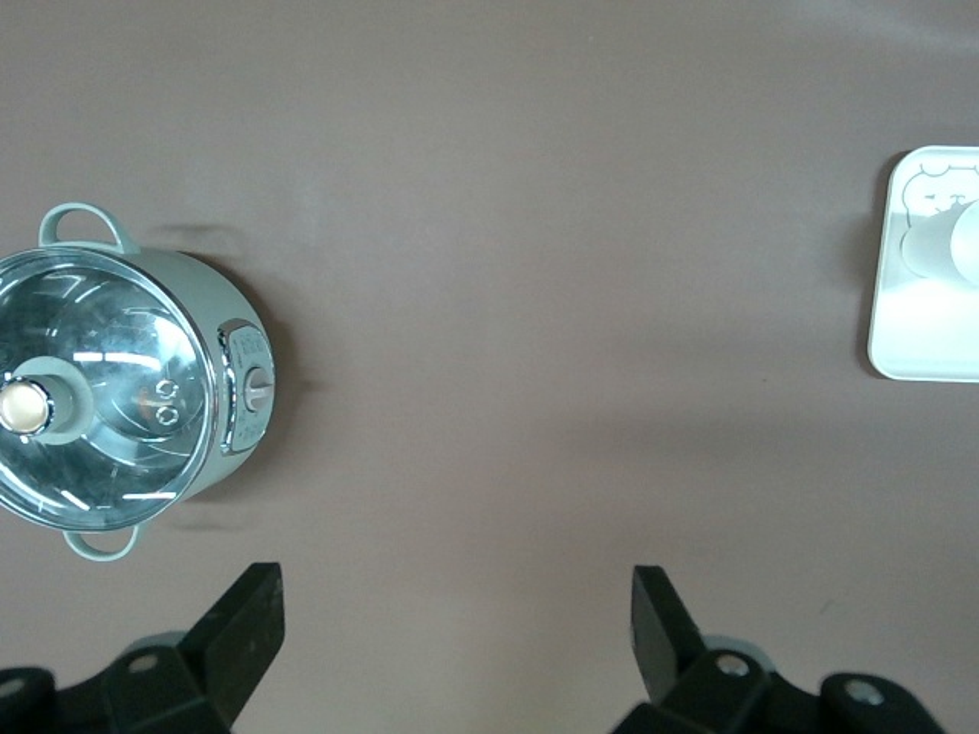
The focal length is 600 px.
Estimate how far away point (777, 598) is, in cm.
62.6
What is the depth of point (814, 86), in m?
0.55
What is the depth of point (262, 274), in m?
0.60
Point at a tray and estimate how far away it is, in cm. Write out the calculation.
Position in the image: (918, 328)
Edges: (923, 147), (923, 379)
Span in pixels = 379 - 147 = 232 px
True span ≈ 22.1 cm
Distance = focal length * true span / span in pixels = 600 * 22.1 / 232 = 57.2 cm
